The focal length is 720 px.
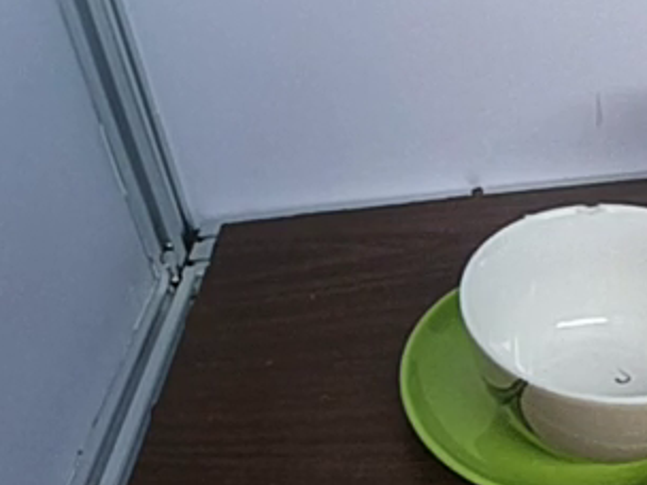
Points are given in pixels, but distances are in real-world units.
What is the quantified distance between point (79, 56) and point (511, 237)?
294 millimetres

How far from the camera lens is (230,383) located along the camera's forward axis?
350 millimetres

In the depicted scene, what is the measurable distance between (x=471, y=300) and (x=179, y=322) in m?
0.206

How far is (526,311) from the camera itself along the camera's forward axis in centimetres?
29.6

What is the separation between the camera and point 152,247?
0.499m

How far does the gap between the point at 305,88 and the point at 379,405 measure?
0.234 m

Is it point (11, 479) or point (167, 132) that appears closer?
point (11, 479)

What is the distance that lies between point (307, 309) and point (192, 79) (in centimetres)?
18.5

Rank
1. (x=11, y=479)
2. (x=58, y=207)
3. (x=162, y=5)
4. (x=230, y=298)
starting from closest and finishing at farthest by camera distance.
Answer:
1. (x=11, y=479)
2. (x=58, y=207)
3. (x=230, y=298)
4. (x=162, y=5)

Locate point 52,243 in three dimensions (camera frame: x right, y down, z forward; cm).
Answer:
(-14.8, 0.0, 37.2)

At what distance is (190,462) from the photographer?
12.18 inches

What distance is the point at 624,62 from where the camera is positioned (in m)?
0.441

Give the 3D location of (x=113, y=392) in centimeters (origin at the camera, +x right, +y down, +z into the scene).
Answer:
(-11.6, 8.4, 38.1)

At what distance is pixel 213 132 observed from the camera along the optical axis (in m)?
0.490

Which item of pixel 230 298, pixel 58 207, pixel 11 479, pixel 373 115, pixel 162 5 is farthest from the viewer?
pixel 373 115

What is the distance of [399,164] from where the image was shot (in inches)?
19.41

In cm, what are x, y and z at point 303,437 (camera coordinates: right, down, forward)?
(-0.8, 8.7, 31.3)

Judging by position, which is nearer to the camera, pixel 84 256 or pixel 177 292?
pixel 84 256

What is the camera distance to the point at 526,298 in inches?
11.66

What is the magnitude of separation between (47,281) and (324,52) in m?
0.228

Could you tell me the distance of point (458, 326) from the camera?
0.329 metres

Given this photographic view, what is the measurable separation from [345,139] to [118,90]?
157mm

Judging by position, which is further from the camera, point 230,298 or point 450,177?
point 450,177
